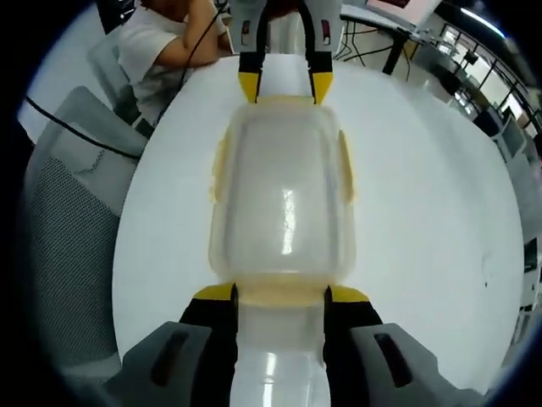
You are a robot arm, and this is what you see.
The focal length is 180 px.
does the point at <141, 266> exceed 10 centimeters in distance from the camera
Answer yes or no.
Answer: yes
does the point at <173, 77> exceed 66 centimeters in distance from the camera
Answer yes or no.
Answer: no
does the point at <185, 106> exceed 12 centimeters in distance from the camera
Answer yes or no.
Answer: yes
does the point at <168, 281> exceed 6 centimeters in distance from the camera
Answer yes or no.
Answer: yes
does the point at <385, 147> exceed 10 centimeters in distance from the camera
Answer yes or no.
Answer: yes
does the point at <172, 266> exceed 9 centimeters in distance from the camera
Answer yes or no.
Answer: yes
